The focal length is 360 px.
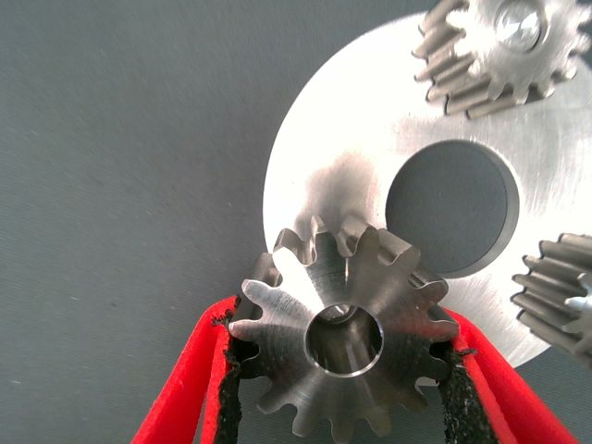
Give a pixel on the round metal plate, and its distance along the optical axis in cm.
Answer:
(333, 176), 12.8 cm

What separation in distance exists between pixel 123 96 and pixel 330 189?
8.0cm

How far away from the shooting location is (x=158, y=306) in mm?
137

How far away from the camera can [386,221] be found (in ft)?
0.449

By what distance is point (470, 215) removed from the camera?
0.140 m

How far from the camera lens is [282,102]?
0.130m

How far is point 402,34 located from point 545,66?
0.045 m

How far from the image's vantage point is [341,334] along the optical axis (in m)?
0.082

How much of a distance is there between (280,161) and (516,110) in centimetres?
8.7

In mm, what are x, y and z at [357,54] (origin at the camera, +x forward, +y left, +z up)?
(122, -19, 59)

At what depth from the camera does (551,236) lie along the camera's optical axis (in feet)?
0.448

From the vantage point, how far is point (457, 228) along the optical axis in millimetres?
140

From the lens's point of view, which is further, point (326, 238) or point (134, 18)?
point (134, 18)

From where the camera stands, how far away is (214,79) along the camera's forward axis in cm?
12.7

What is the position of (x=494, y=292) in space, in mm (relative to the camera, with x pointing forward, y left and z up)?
(139, -74, -25)

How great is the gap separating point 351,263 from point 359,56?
82 mm

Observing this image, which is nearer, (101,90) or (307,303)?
(307,303)

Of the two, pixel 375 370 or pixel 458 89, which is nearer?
pixel 375 370

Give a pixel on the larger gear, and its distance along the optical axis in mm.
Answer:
(344, 338), 81 mm
